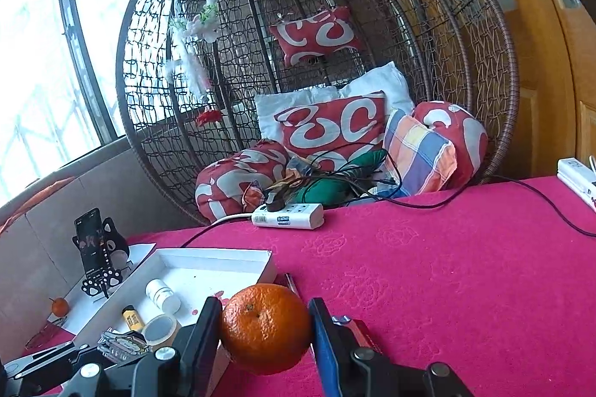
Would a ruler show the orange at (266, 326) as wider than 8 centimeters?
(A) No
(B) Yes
(A) No
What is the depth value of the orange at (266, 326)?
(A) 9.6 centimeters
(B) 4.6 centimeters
(A) 9.6 centimeters
